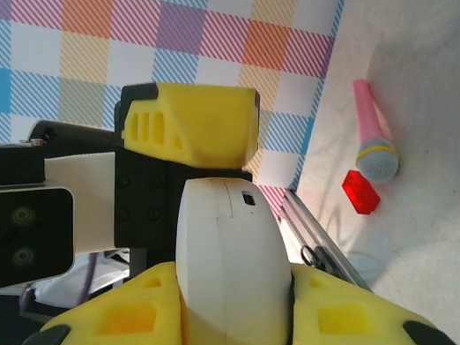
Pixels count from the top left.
Suppose someone nudged the pink stick at (367, 118) farther from the gripper. In the camera's view, would it shift right or left?

right

A gripper heading camera-right to come level with the pink stick at (367, 118) halts here. Which error is this, stopped short or overshot?

stopped short

